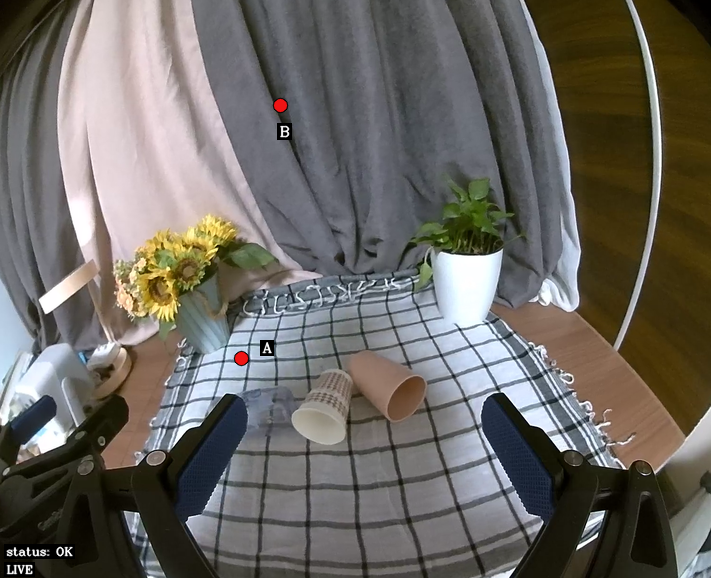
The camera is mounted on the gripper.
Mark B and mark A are 51 cm apart.
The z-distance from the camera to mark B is 48 cm.
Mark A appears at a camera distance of 54 cm.
